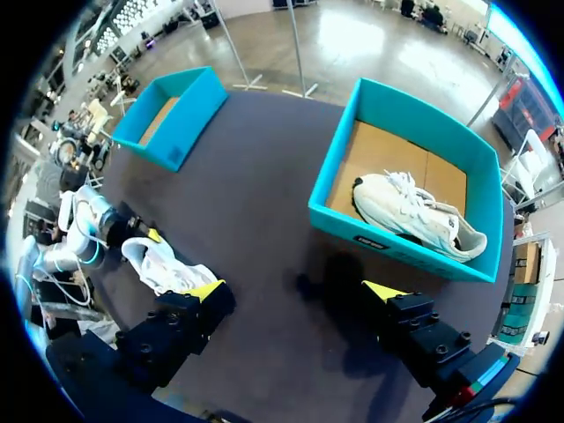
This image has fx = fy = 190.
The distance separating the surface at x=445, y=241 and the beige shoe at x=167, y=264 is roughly 0.508 meters.
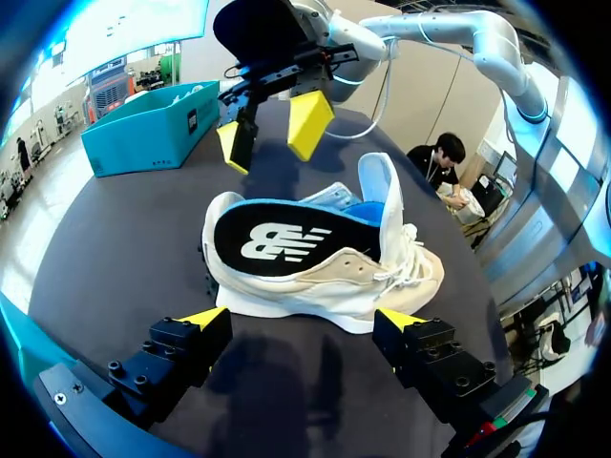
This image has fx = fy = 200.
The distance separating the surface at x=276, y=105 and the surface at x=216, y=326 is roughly 0.880 meters.
